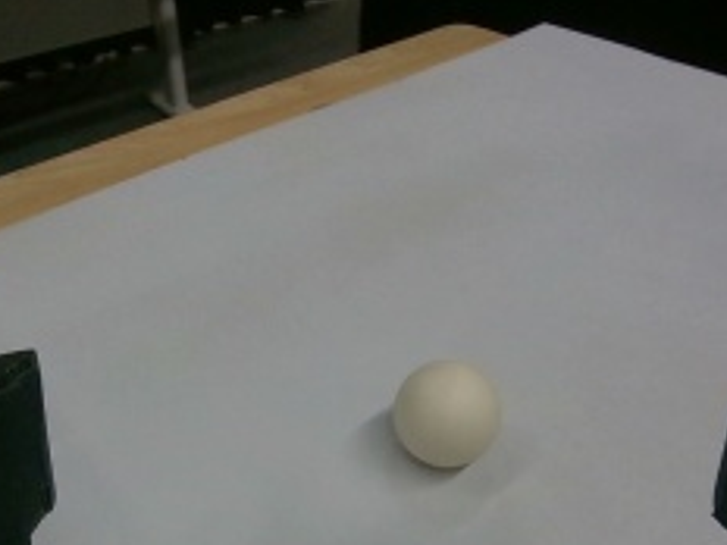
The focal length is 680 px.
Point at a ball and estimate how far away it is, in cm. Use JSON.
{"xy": [446, 402], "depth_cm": 24.3}
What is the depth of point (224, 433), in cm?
27.6
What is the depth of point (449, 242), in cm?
37.5
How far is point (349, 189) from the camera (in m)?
0.42
